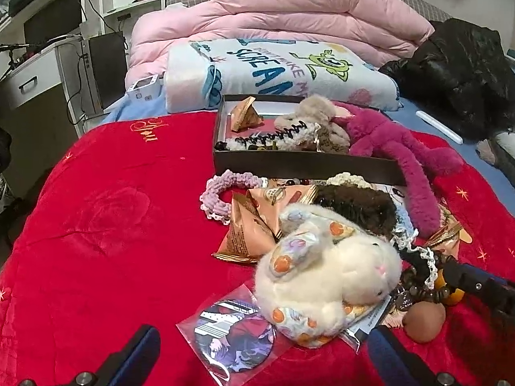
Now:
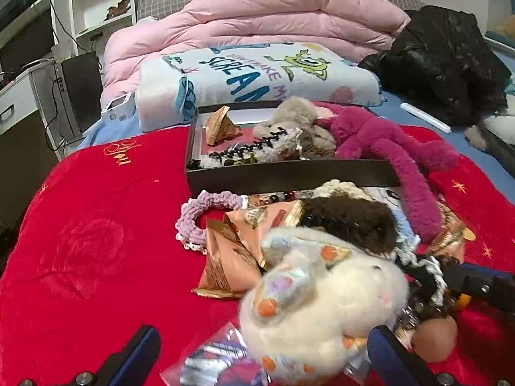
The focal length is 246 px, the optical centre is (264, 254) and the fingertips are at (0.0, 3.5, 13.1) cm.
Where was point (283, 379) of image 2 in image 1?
[289, 330]
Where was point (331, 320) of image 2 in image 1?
[334, 284]
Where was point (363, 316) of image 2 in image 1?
[361, 283]
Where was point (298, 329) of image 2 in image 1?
[306, 286]
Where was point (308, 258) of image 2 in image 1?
[319, 228]
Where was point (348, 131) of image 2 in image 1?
[363, 131]
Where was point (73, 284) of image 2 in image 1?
[97, 243]
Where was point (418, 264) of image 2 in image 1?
[412, 249]
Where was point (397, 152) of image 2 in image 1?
[406, 154]
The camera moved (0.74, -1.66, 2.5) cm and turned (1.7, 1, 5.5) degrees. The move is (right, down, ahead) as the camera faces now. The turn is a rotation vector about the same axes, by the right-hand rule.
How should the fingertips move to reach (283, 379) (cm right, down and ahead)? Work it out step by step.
Same point in image 1: (289, 330)
Lens distortion: too large to triangulate
Depth by eye ≈ 11.7 cm
Right of the camera ≈ 1.0 cm
Down from the camera ≈ 6.6 cm
Offset = (right, down, depth) − fingertips = (1.0, 6.6, 11.7) − (0.0, 3.5, 13.1) = (1.0, 3.1, -1.4) cm
Between the fingers? no
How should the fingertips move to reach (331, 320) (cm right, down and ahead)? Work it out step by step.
Same point in image 1: (334, 284)
Lens distortion: too large to triangulate
Depth by eye ≈ 12.8 cm
Right of the camera ≈ 3.7 cm
Down from the camera ≈ 3.6 cm
Offset = (right, down, depth) − fingertips = (3.7, 3.6, 12.8) − (0.0, 3.5, 13.1) = (3.7, 0.1, -0.3) cm
Between the fingers? maybe
